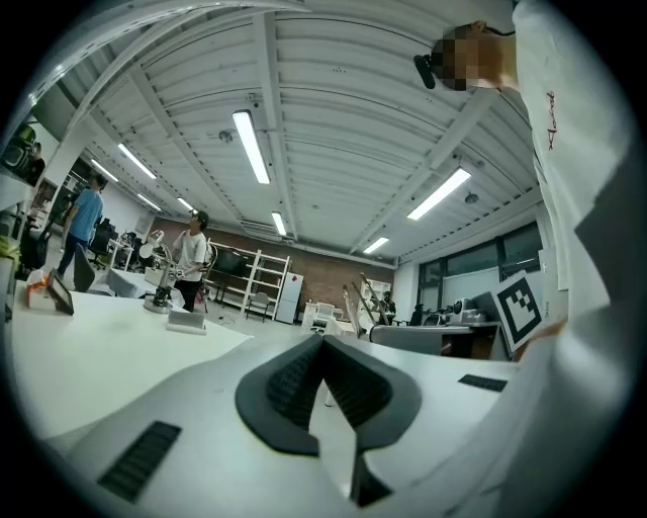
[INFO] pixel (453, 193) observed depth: 1894 millimetres
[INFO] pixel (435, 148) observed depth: 1334 millimetres
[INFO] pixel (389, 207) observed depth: 2559 millimetres
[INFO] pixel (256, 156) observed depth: 1670 millimetres
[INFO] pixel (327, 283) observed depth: 4646 millimetres
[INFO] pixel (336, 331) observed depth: 1410 millimetres
